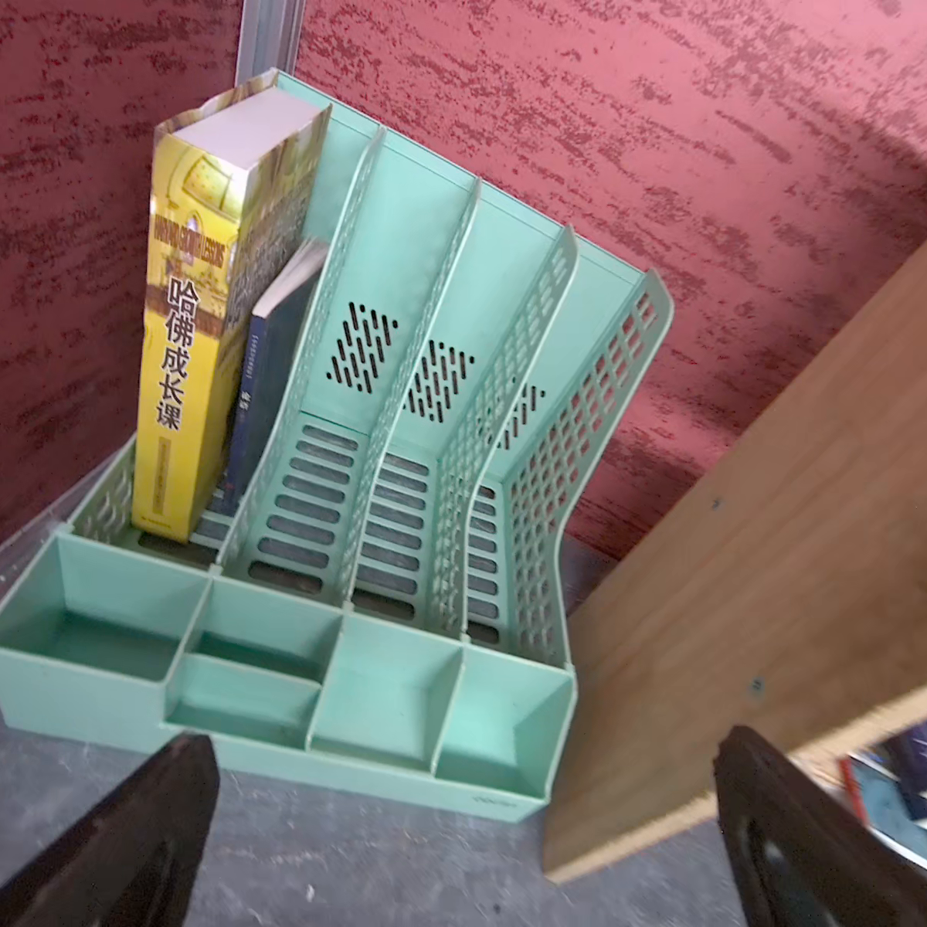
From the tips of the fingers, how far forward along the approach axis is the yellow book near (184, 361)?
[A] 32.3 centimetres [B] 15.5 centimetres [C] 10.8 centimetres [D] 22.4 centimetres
D
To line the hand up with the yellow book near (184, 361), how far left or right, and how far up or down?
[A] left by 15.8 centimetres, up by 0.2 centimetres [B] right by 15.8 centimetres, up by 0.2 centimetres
A
